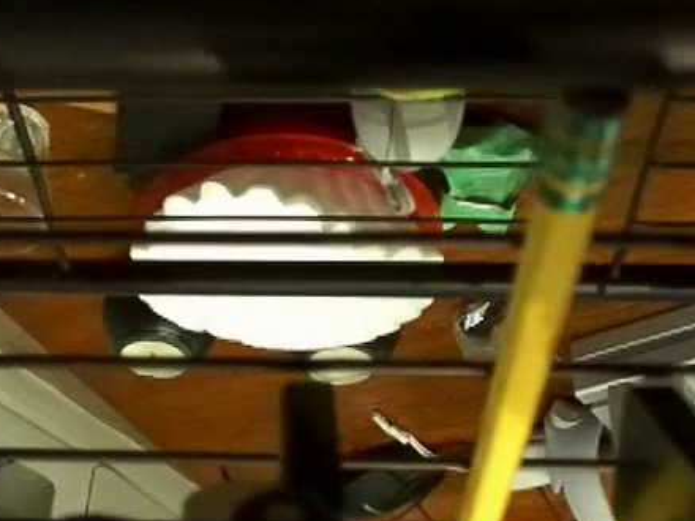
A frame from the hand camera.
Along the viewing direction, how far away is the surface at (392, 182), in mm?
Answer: Somewhere near 512 mm.
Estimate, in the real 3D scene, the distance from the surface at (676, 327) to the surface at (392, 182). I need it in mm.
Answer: It comes to 250 mm.
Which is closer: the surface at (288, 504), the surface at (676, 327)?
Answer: The surface at (288, 504).
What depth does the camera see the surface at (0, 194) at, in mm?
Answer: Maybe 548 mm.
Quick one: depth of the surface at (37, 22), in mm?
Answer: Its depth is about 107 mm.
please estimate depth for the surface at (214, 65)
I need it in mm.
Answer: The depth is 110 mm.
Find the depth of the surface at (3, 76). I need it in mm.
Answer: Somewhere near 112 mm.
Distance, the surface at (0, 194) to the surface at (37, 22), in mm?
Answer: Straight line: 462 mm.
